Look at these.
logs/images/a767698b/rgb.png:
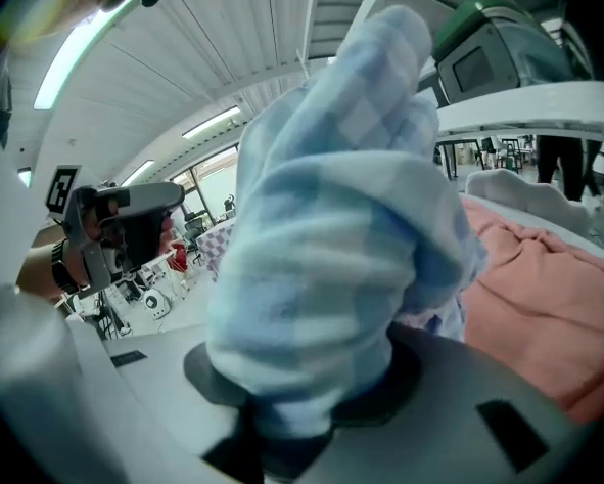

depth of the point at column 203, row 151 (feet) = 11.3
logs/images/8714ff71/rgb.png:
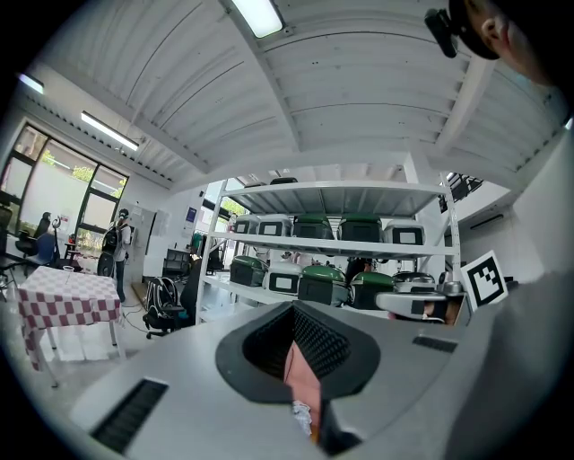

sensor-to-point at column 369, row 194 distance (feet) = 3.1
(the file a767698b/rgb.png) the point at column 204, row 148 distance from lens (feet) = 11.2
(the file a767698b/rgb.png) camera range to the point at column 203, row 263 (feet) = 9.4
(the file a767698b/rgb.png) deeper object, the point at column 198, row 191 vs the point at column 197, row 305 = point at column 198, row 191
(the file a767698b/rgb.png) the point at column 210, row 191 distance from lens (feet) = 13.2
